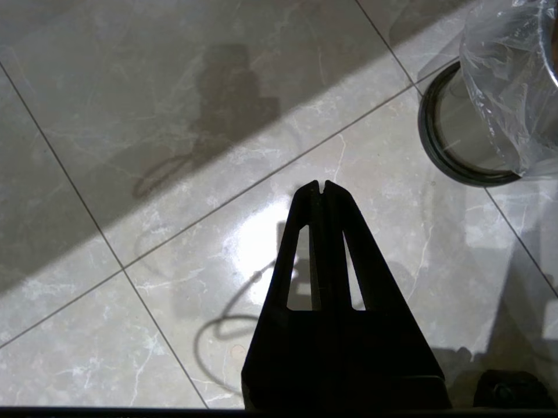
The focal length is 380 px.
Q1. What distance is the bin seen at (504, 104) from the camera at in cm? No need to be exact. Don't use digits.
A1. forty-two centimetres

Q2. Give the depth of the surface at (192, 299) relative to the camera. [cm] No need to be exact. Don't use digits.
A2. sixty-seven centimetres

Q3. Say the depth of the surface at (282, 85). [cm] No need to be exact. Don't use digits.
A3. seventy centimetres

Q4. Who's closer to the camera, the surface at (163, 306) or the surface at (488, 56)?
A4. the surface at (488, 56)

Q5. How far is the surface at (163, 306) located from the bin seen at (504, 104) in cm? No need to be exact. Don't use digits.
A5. sixty centimetres

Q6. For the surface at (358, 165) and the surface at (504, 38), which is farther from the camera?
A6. the surface at (358, 165)

